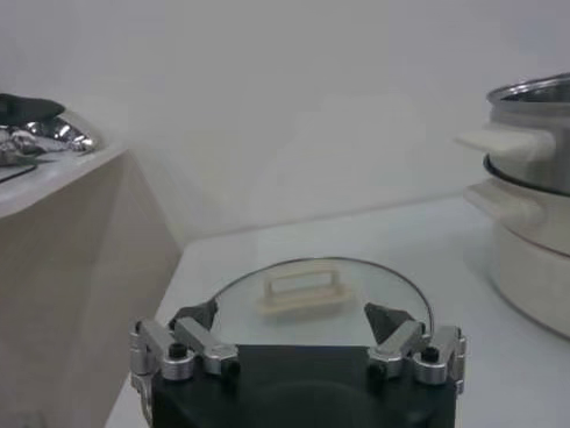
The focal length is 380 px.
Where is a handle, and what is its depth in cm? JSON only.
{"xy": [513, 143], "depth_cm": 31.7}
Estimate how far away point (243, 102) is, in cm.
66.5
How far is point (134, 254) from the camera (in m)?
0.762
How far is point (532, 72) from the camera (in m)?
0.646
